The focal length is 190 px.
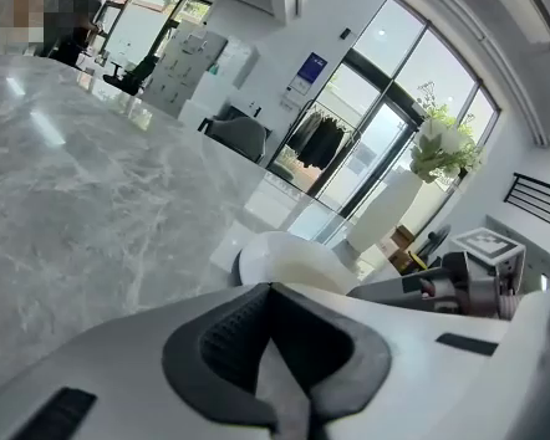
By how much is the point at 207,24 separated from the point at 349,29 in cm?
236.4

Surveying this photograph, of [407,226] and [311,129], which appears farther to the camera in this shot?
[407,226]

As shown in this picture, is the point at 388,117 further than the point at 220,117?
Yes

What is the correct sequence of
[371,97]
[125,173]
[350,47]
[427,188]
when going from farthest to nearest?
1. [427,188]
2. [371,97]
3. [350,47]
4. [125,173]

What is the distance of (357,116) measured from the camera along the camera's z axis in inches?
110.75

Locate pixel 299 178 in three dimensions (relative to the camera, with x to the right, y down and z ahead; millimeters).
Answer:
(449, -760, 3376)

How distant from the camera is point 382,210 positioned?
0.389 m

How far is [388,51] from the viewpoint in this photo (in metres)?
2.226

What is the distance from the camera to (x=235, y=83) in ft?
7.675

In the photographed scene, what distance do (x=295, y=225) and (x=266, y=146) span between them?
113.35 inches

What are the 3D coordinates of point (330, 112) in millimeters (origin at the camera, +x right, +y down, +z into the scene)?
(931, -1746, 2726)

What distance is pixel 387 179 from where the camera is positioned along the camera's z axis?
3.289 m

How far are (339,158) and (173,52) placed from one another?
10.779 feet

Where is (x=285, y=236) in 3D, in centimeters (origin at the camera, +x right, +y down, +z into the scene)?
(1.4, 2.3, 25.7)

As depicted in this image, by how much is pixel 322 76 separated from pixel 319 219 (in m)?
3.022

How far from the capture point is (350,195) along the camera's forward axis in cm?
348.6

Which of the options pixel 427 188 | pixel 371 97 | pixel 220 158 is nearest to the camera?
pixel 220 158

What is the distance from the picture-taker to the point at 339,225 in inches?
19.69

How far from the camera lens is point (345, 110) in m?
2.777

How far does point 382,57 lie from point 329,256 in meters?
3.881

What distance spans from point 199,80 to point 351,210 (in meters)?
3.505

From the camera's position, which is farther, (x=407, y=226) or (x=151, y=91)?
(x=407, y=226)

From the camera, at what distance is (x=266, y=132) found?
110.24 inches
